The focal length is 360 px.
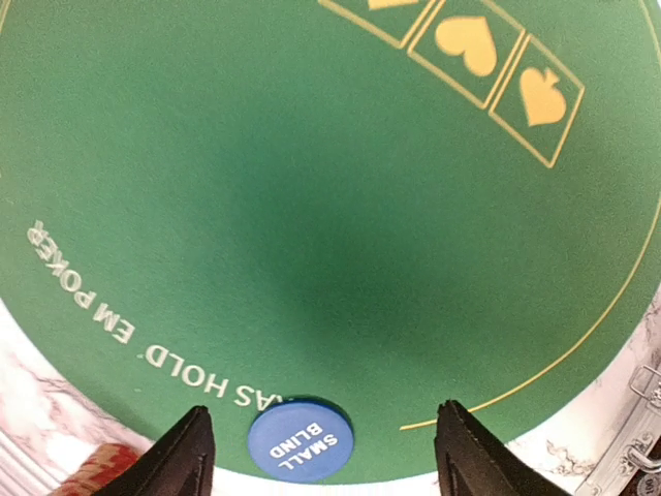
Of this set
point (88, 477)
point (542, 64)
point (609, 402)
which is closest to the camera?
point (88, 477)

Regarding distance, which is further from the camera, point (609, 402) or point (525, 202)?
point (609, 402)

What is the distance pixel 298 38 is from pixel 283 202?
0.226 ft

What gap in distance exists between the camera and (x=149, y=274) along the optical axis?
13.7cm

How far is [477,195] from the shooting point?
0.471ft

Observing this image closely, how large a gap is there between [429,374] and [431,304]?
0.112 feet

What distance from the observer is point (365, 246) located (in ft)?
0.47

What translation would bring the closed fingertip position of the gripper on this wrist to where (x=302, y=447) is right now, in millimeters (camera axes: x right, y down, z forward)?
(-10, 41, 53)

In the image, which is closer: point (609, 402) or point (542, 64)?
point (542, 64)

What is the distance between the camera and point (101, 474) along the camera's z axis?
4.72 inches

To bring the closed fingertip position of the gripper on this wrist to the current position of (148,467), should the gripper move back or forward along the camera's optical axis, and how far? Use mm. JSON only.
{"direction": "back", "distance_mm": 34}

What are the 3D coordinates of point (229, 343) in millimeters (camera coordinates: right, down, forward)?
(-39, 41, 142)

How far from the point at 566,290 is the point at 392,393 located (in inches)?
4.08

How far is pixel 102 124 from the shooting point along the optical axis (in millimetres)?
128

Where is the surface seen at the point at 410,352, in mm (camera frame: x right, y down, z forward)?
(39, 47, 149)

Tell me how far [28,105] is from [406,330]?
208 mm

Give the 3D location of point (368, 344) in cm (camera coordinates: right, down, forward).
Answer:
(2.0, 4.2, 14.7)

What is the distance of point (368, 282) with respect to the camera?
0.14m

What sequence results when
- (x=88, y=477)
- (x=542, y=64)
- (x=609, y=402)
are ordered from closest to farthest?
1. (x=88, y=477)
2. (x=542, y=64)
3. (x=609, y=402)

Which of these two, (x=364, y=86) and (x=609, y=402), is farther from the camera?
(x=609, y=402)

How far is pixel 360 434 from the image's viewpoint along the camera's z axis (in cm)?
15.2

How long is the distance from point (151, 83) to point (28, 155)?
0.07m

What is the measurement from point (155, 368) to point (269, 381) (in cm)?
5.2

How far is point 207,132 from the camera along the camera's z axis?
0.13m

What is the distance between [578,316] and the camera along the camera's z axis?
6.14 inches

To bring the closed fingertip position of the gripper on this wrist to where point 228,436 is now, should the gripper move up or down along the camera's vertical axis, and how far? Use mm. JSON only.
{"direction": "down", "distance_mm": 38}

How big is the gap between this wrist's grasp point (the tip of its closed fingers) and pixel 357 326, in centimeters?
5.7
